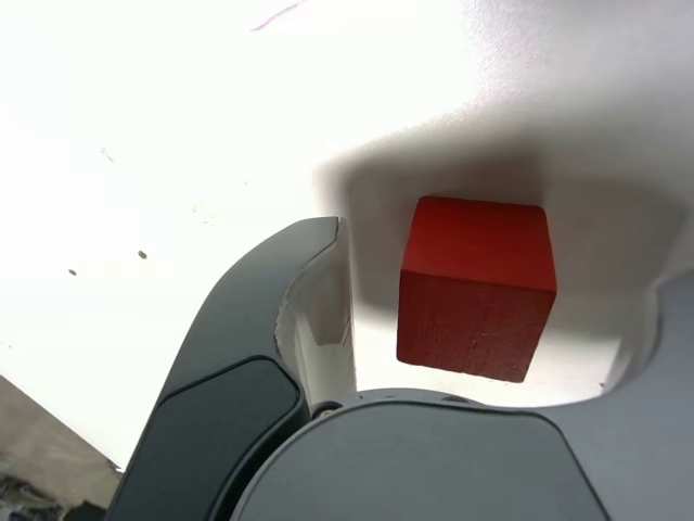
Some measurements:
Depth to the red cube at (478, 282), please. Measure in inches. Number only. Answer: 4.3
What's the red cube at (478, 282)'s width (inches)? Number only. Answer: 1.5
